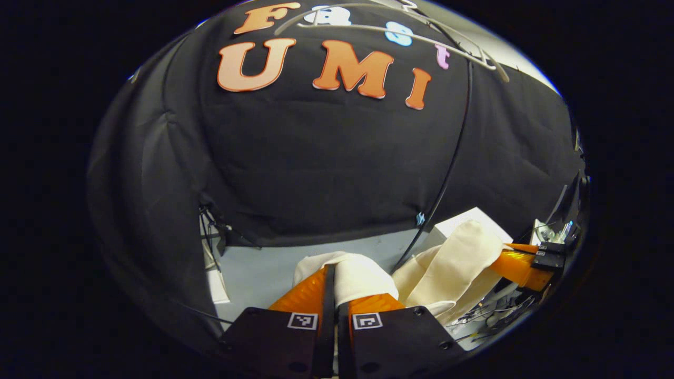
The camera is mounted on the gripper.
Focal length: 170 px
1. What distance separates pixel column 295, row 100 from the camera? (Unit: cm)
~56.8 cm
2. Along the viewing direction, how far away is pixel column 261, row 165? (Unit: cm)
~71.4 cm
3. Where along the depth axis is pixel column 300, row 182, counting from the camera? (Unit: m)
~0.820 m
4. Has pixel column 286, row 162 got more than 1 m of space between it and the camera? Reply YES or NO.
NO
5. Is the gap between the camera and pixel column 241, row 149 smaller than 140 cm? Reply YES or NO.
YES
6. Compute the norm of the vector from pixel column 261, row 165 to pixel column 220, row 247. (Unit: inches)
~26.9 in
